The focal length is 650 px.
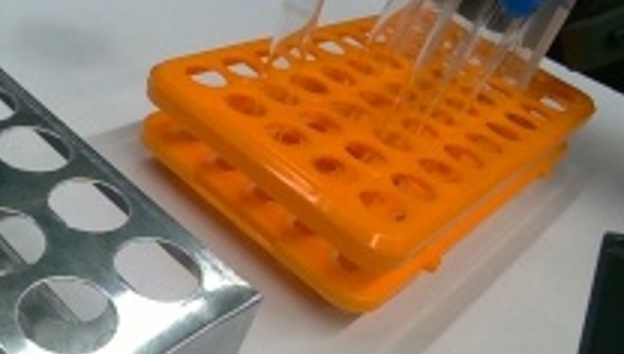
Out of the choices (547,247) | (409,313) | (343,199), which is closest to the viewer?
(343,199)

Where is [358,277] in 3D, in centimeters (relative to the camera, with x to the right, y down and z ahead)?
(1.6, 3.6, 23.8)

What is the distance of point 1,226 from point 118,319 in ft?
0.108

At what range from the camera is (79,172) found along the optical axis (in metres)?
0.150

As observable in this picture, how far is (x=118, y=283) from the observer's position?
0.126 metres

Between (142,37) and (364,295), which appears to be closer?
(364,295)

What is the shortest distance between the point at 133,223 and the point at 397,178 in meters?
0.134

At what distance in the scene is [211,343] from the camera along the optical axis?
13.3 centimetres

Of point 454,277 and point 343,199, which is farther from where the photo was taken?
point 454,277

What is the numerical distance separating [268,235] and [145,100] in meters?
0.125

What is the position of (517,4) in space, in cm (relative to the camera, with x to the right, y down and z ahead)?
(7.8, -6.6, 27.1)

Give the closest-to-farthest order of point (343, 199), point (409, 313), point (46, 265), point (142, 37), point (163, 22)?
1. point (46, 265)
2. point (343, 199)
3. point (409, 313)
4. point (142, 37)
5. point (163, 22)

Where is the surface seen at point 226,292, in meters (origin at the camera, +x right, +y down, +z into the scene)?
(-0.018, 0.025, 0.136)

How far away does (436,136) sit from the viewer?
11.53 inches

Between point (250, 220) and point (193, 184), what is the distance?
0.030 m

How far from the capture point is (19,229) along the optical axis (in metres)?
0.127

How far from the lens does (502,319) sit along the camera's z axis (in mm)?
287

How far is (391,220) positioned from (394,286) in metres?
0.026

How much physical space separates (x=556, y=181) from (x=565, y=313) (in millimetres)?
123

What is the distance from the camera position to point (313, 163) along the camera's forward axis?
0.244 meters

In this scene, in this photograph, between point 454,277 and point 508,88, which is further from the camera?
point 508,88

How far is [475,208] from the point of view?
26.7 cm

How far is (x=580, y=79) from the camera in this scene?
1.873ft
